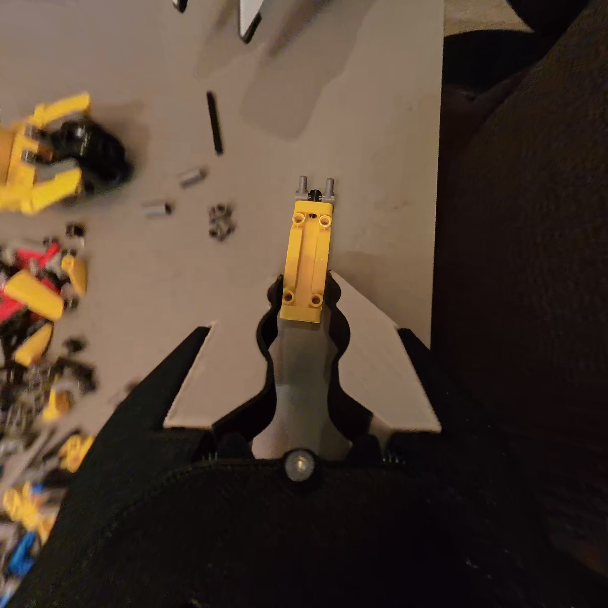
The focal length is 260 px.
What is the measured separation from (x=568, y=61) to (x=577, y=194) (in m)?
0.07

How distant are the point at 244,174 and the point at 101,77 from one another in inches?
5.15

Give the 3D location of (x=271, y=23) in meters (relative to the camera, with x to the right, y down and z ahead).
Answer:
(-0.024, -0.202, 0.184)

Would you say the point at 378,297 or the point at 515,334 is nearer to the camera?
the point at 515,334

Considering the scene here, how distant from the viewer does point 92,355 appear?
0.15 meters

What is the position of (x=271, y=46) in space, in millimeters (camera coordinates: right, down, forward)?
(-23, -183, 182)

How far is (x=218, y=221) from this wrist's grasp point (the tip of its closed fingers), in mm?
64

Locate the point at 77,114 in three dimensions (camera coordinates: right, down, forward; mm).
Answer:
(-129, -108, 146)

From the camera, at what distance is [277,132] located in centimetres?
17.1

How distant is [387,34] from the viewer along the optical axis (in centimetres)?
18.0

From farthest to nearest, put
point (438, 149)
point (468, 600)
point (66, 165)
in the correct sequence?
1. point (438, 149)
2. point (66, 165)
3. point (468, 600)

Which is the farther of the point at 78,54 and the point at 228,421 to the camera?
the point at 78,54

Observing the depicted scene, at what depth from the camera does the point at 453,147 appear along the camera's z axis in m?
0.17

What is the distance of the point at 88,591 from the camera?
38mm

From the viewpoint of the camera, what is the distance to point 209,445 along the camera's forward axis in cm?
6.1

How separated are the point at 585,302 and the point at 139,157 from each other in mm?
250

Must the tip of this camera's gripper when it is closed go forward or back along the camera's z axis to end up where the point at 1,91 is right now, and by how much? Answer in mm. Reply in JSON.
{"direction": "forward", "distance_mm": 29}

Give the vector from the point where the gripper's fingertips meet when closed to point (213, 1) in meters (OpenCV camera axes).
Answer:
(-0.067, -0.210, 0.036)

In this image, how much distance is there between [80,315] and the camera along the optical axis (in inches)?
6.12

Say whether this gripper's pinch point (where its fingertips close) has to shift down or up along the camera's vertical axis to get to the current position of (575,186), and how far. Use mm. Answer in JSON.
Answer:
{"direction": "up", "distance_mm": 34}

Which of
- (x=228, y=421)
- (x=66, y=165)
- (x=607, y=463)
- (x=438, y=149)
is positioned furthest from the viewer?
(x=438, y=149)

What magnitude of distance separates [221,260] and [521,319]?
0.522 feet

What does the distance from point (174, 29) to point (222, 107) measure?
0.08 m

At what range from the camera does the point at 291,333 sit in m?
0.15

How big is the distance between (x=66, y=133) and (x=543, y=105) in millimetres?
251

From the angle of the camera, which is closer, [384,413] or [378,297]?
[384,413]

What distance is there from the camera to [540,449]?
0.11 meters
